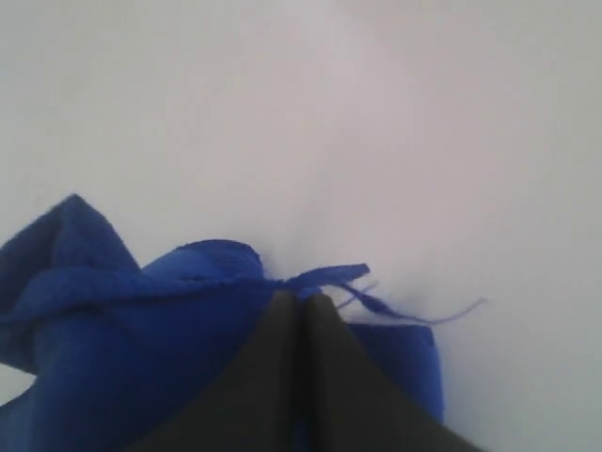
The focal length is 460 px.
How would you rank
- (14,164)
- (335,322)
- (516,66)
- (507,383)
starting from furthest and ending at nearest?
(14,164) > (516,66) > (507,383) > (335,322)

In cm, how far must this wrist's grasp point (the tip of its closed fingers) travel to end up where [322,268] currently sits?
4.7

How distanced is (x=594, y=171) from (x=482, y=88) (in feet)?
0.146

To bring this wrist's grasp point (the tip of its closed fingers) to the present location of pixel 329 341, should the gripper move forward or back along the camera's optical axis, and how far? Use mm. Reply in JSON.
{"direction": "back", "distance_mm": 29}

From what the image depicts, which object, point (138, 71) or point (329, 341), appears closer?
point (329, 341)

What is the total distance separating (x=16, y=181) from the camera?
0.336 metres

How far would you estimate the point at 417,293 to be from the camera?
145 millimetres

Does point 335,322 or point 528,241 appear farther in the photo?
point 528,241

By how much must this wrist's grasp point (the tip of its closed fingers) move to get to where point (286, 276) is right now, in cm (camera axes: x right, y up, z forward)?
(-0.5, 0.6, 5.5)

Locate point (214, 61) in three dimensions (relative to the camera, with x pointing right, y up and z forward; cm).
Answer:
(-4.5, 7.7, 24.6)

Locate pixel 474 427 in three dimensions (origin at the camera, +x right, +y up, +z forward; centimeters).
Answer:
(4.7, -5.8, 12.5)

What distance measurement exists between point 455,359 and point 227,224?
0.109 metres

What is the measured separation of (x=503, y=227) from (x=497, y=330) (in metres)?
0.029

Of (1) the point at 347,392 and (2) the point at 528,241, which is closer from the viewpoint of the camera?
(1) the point at 347,392

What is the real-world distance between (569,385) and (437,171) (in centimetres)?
7.1

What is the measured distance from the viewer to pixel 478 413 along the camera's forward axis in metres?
0.125

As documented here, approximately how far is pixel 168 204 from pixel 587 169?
0.175 meters

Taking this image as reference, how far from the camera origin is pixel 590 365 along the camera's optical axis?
0.115 metres

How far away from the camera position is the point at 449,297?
0.456 feet

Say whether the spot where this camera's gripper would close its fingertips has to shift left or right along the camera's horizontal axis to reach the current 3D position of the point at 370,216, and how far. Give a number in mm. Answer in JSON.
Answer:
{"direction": "right", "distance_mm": 25}

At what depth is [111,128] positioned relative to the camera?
28.5 cm

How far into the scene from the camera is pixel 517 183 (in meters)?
0.138

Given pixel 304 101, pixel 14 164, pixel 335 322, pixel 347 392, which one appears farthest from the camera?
pixel 14 164

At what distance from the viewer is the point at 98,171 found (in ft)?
0.909

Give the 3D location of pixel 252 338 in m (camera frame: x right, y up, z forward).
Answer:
(-0.009, -0.026, 0.092)

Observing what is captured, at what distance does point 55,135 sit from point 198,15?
13.9 centimetres

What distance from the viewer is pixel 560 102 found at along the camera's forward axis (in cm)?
13.9
